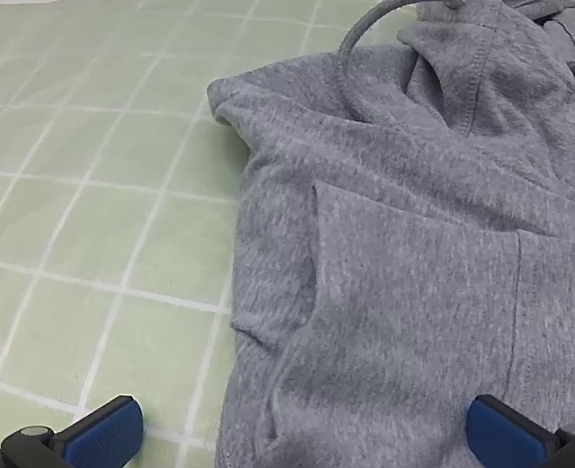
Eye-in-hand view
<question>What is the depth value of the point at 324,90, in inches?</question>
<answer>It's about 8 inches away.</answer>
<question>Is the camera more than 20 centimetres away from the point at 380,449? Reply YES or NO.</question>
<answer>NO.</answer>
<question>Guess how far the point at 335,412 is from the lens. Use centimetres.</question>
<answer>It's about 13 centimetres away.</answer>
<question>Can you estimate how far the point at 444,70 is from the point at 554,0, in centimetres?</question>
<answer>That's roughly 14 centimetres.</answer>
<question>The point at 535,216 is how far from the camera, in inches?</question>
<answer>It's roughly 7 inches from the lens.</answer>
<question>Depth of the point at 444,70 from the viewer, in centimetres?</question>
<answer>That's 21 centimetres.</answer>
